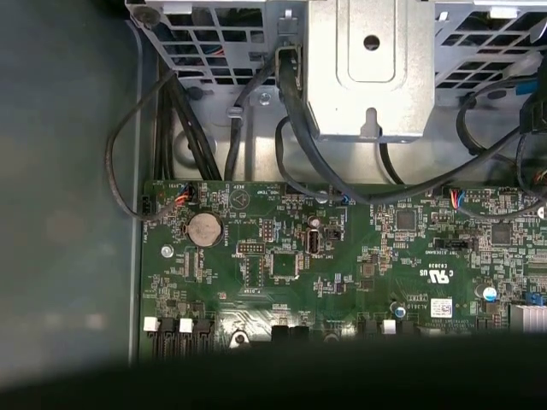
Judging from the image, how far is the surface at (376, 196) from the surface at (520, 14)?
I'd say 10.1 centimetres.
Give me the direct distance from the surface at (469, 278) to the surface at (366, 316).
My estimate is 6.7 centimetres.
From the camera, how far is the surface at (341, 201)?
20.7 centimetres.
Please compute the straight-line distance between the surface at (196, 293) and the surface at (341, 201).
It's about 10.5 centimetres.
How far is the surface at (469, 278) from me, looking through this camera?
About 20.5 centimetres.
